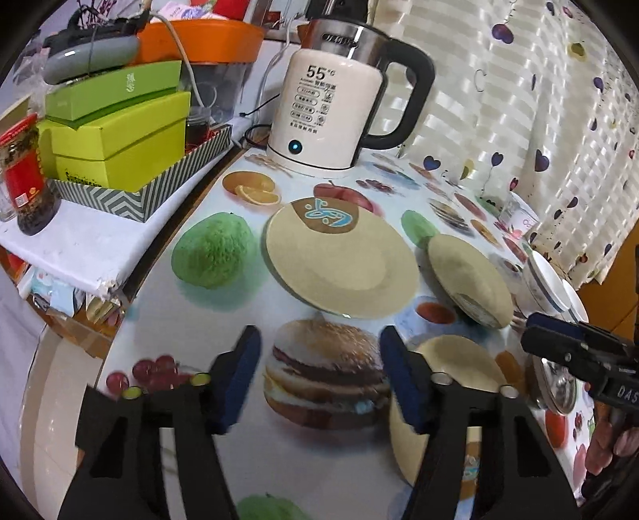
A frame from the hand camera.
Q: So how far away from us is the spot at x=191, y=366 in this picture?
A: It's about 13.6 cm away.
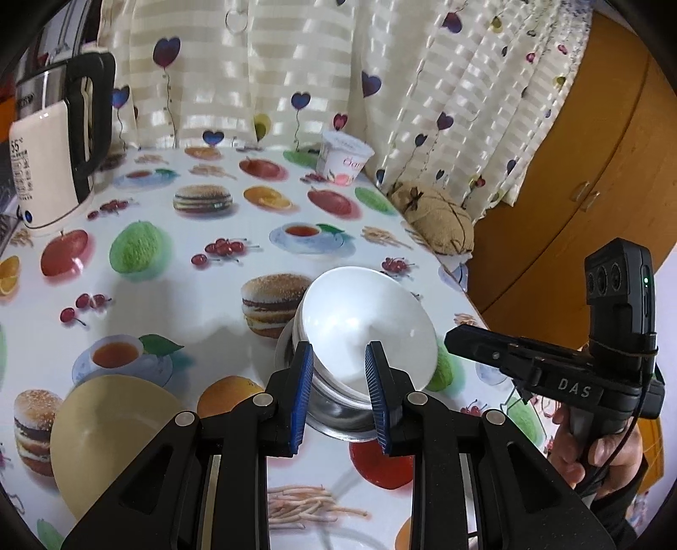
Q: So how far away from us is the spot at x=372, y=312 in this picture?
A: It's about 21.4 cm away.
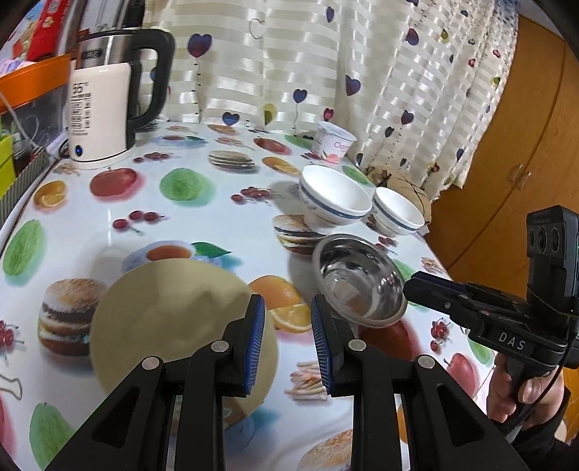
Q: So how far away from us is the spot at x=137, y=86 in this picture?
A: It's about 26.2 cm away.
